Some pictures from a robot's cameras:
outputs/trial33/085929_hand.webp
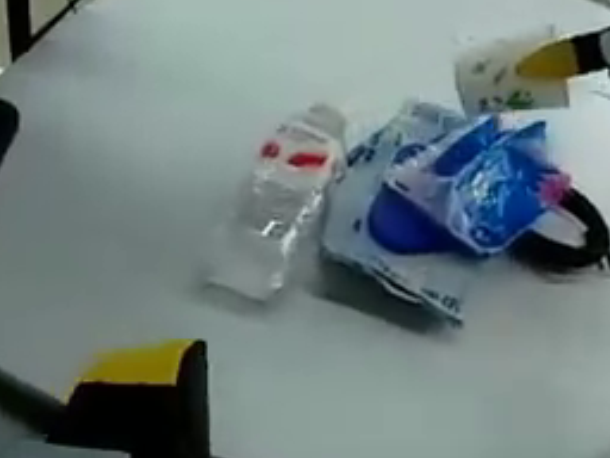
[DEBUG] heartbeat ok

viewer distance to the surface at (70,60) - 436 millimetres
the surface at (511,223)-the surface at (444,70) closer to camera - the surface at (511,223)
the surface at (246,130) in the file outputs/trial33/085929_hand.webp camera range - 420 millimetres
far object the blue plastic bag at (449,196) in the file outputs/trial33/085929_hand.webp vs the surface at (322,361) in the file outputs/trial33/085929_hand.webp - the blue plastic bag at (449,196) in the file outputs/trial33/085929_hand.webp
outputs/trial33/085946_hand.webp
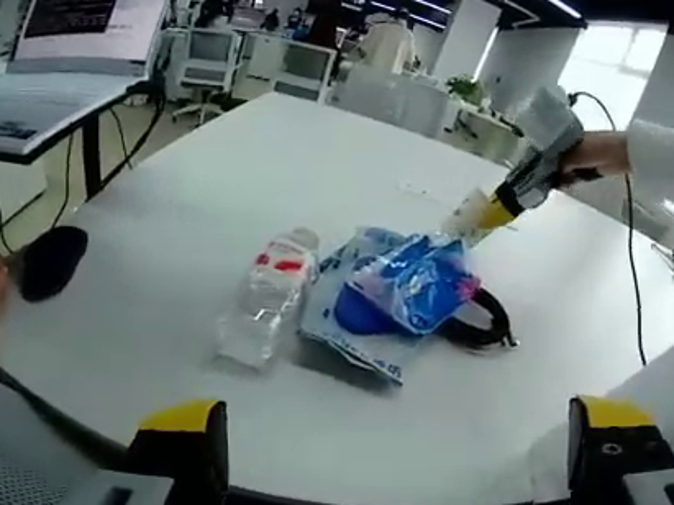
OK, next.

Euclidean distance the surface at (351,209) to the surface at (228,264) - 246 millimetres
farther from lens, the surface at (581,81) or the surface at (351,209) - the surface at (581,81)
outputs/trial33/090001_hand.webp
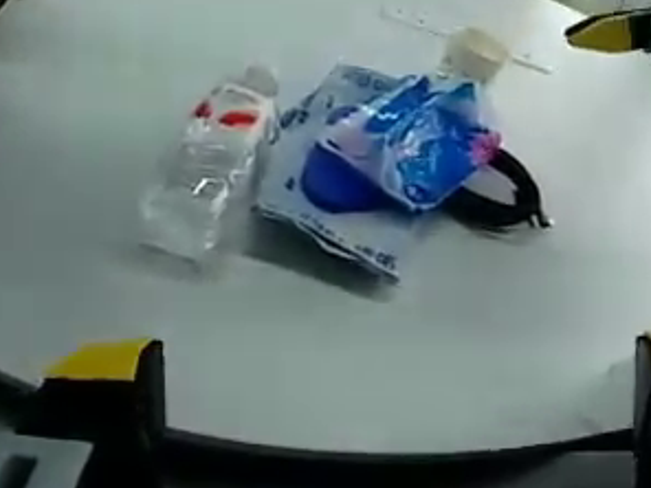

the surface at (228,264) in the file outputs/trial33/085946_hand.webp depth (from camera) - 370 millimetres
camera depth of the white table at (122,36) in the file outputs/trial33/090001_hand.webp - 404 millimetres
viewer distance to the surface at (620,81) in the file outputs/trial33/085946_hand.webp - 2452 millimetres
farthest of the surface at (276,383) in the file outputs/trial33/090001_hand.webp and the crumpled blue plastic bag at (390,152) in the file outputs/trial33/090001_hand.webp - the crumpled blue plastic bag at (390,152) in the file outputs/trial33/090001_hand.webp
